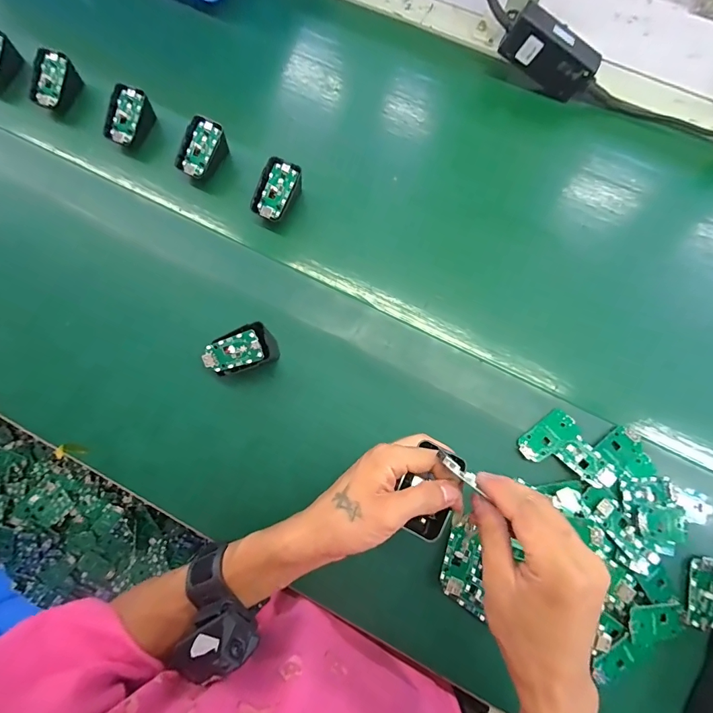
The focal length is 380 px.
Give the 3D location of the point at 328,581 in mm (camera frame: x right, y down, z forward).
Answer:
(-30, 239, 408)

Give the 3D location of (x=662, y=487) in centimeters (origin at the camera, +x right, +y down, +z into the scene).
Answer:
(30.3, 13.0, 38.0)

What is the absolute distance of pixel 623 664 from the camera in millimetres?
356

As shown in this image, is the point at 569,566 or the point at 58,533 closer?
the point at 569,566

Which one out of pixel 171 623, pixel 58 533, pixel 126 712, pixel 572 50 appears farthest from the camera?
pixel 58 533

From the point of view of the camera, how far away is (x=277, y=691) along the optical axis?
268 millimetres

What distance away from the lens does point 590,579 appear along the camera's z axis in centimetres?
22.5

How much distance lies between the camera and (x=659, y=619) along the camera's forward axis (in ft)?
1.186

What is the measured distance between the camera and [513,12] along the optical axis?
18.49 inches

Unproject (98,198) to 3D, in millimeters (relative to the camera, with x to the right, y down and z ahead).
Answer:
(-308, -188, 458)

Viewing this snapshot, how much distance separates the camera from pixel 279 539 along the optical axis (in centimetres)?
28.2

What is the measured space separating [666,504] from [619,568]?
8.4cm

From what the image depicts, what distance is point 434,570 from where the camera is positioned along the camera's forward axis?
38.3 cm

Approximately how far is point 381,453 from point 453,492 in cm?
6.0

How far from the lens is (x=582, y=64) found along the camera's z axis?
463mm

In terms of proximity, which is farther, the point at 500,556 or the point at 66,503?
the point at 66,503

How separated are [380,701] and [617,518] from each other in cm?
27.1

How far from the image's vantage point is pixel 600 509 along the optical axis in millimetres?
374

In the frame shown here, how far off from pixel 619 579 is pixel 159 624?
0.399 metres

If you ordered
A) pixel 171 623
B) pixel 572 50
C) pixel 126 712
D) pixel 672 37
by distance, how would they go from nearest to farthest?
1. pixel 126 712
2. pixel 171 623
3. pixel 572 50
4. pixel 672 37

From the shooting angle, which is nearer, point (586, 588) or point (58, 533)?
point (586, 588)

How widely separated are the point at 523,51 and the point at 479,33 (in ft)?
0.317

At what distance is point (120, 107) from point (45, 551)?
75.2 cm
